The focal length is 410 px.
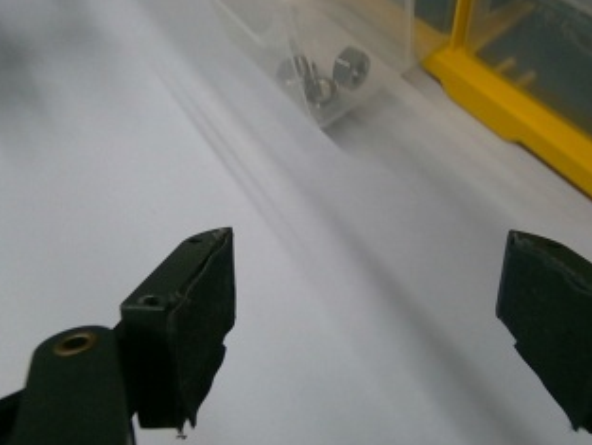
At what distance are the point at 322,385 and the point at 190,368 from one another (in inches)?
5.41

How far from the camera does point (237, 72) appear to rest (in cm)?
30.4

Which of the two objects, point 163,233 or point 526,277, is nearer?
point 526,277

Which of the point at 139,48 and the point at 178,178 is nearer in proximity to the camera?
the point at 178,178

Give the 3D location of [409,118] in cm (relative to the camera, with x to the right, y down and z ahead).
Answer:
(7.1, -6.5, 25.3)

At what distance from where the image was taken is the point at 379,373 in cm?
19.4

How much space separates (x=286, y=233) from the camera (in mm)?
237

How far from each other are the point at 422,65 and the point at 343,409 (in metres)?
0.214

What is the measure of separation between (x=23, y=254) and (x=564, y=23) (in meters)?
0.331

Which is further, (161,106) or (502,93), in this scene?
(161,106)

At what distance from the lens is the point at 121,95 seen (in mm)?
321

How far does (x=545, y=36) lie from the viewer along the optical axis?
0.192 m

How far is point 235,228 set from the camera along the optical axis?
24.7cm

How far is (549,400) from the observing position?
0.173 metres

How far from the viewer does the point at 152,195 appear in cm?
27.1

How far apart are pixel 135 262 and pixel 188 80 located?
0.143m

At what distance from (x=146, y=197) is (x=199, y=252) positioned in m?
0.200

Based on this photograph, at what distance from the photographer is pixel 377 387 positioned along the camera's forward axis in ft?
0.627

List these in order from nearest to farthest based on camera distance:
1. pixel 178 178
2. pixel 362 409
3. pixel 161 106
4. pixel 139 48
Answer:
pixel 362 409
pixel 178 178
pixel 161 106
pixel 139 48

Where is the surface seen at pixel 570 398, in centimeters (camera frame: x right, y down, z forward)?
(5.1, 3.3, 7.2)

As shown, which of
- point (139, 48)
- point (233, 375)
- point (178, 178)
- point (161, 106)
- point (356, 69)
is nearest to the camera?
point (233, 375)

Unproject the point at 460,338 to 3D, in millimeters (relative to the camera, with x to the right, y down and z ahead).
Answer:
(79, 56, 192)

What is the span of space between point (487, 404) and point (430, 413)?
26 mm
